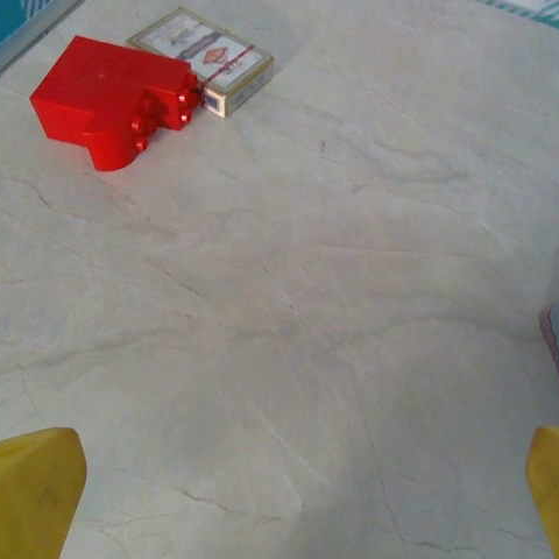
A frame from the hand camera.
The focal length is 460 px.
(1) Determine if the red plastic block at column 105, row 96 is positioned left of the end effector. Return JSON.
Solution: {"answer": true}
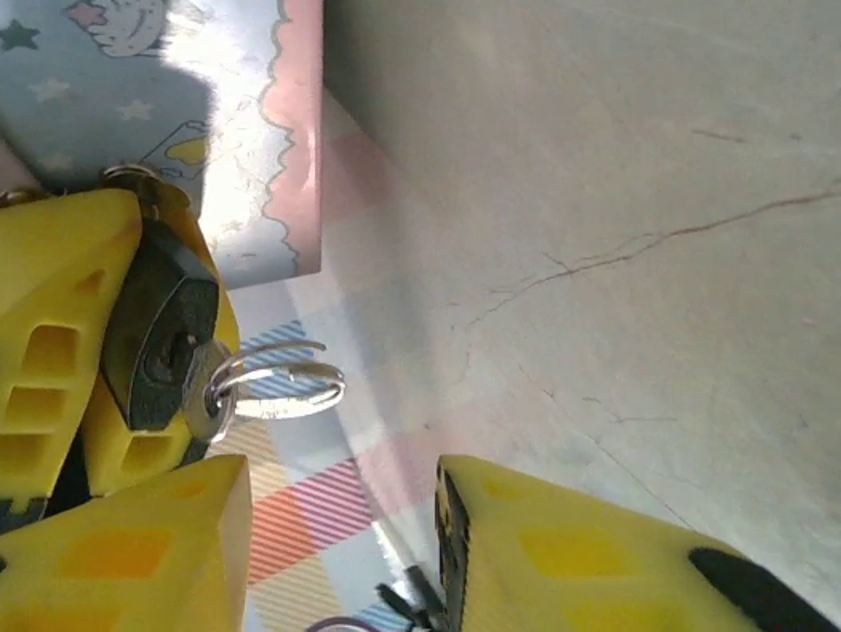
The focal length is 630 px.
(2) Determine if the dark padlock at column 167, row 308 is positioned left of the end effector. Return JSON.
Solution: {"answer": true}
